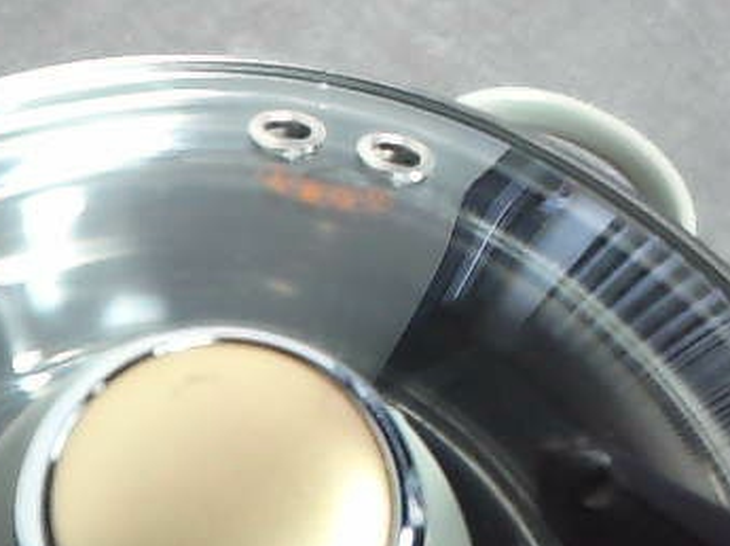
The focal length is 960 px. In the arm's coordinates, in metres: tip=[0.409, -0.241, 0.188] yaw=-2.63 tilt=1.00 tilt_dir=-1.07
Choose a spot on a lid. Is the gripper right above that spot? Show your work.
Lid: pixel (30, 223)
Spot straight below the gripper: (222, 461)
Offset right in the image ≈ -0.043 m
Offset up in the image ≈ 0.081 m
Image right, in the arm's axes = (cos(yaw), sin(yaw)) = (cos(-2.63), sin(-2.63)) = (-0.872, -0.490)
Image up, in the arm's axes = (-sin(yaw), cos(yaw)) = (0.490, -0.872)
Move = offset right · image right + offset up · image up = -0.043 · (-0.872, -0.490) + 0.081 · (0.490, -0.872) = (0.077, -0.050) m
Goal = tip + move = (0.409, -0.241) + (0.077, -0.050) = (0.486, -0.291) m
Length of the move = √(0.077² + (-0.050)²) = 0.092 m
Lined up (within 0.02 m)? 0.092 ≥ 0.02, so no
